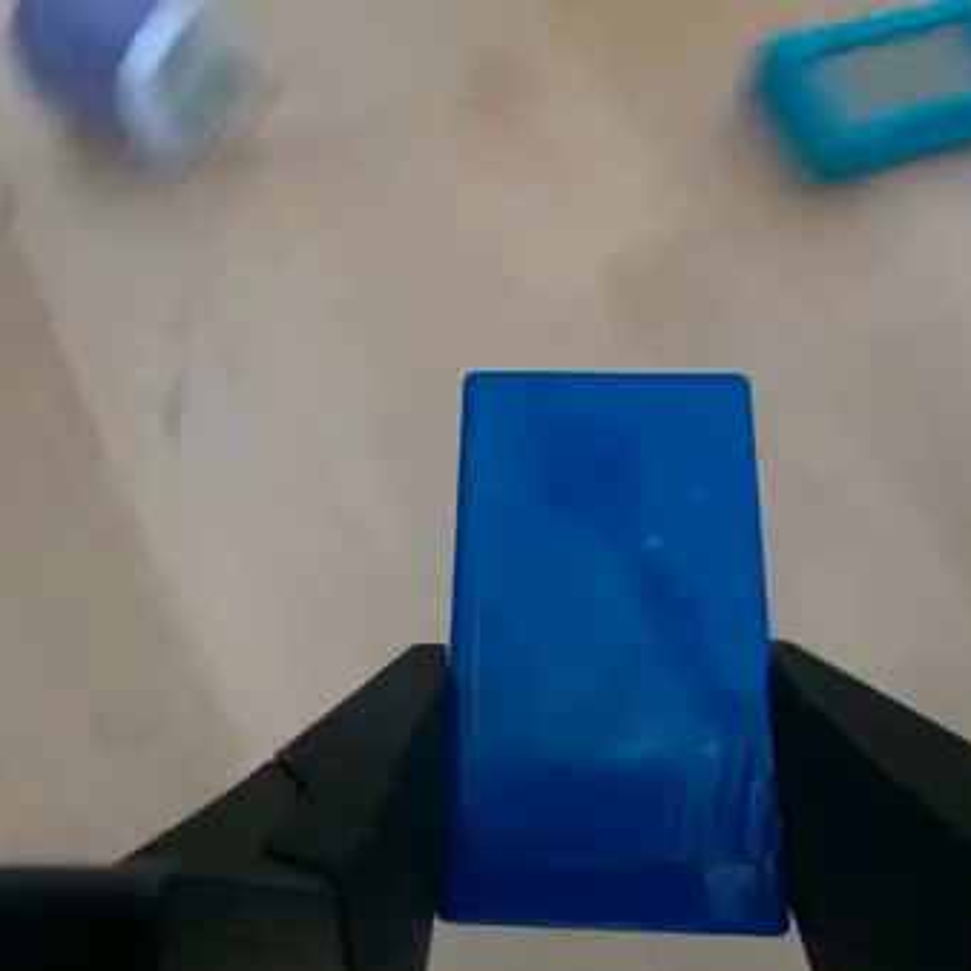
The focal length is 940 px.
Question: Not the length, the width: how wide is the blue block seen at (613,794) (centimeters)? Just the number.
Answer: 3.5

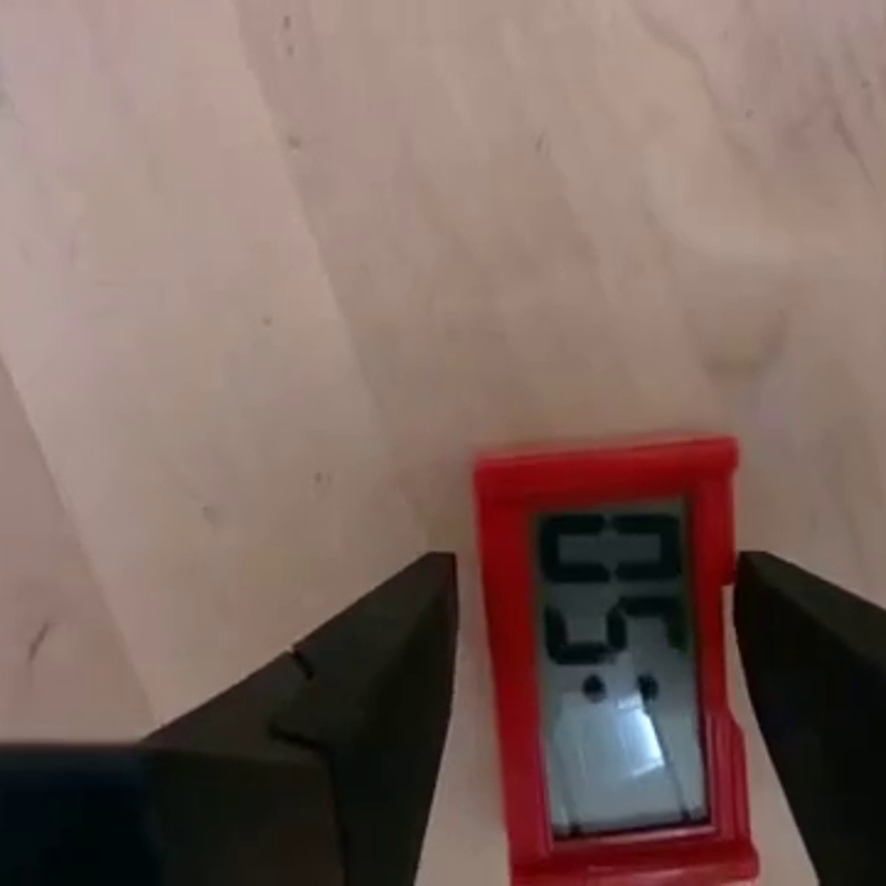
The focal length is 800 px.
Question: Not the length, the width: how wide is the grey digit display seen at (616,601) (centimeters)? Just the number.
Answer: 2.2

